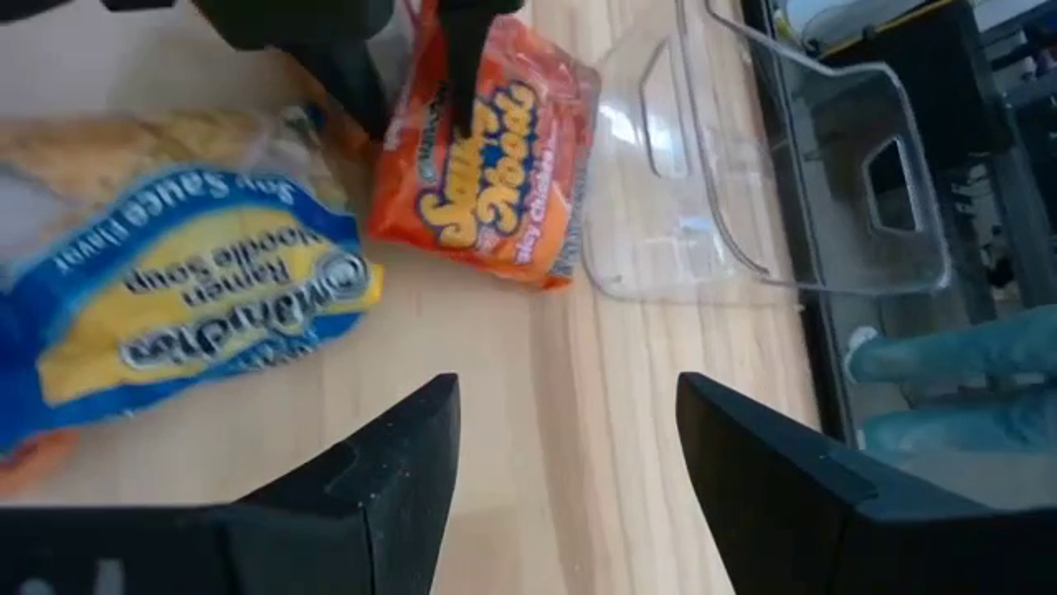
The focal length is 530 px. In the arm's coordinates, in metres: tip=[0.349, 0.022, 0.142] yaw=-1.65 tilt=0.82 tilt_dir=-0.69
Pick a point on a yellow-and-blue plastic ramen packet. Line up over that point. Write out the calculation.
Yellow-and-blue plastic ramen packet: pixel (185, 271)
Going straight down, the gripper lands at: (363, 425)
Gap right in the image ≈ -0.076 m
Gap up in the image ≈ 0.045 m
Image right, in the arm's axes = (cos(yaw), sin(yaw)) = (cos(-1.65), sin(-1.65)) = (-0.079, -0.997)
Image up, in the arm's axes = (-sin(yaw), cos(yaw)) = (0.997, -0.079)
Move = gap right * image right + gap up * image up = -0.076 * (-0.079, -0.997) + 0.045 * (0.997, -0.079) = (0.051, 0.072) m
Goal = tip + move = (0.349, 0.022) + (0.051, 0.072) = (0.400, 0.094) m
Distance to move = sqrt(0.051^2 + 0.072^2) = 0.088 m
Already lined up (within 0.02 m)? 0.088 >= 0.02, so no
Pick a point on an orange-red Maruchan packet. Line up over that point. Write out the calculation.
Orange-red Maruchan packet: pixel (479, 195)
Going straight down, the gripper lands at: (363, 425)
Gap right in the image ≈ 0.038 m
Gap up in the image ≈ 0.108 m
Image right, in the arm's axes = (cos(yaw), sin(yaw)) = (cos(-1.65), sin(-1.65)) = (-0.079, -0.997)
Image up, in the arm's axes = (-sin(yaw), cos(yaw)) = (0.997, -0.079)
Move = gap right * image right + gap up * image up = 0.038 * (-0.079, -0.997) + 0.108 * (0.997, -0.079) = (0.105, -0.046) m
Goal = tip + move = (0.349, 0.022) + (0.105, -0.046) = (0.454, -0.024) m
Distance to move = sqrt(0.105^2 + (-0.046)^2) = 0.115 m
Already lined up (within 0.02 m)? 0.115 >= 0.02, so no
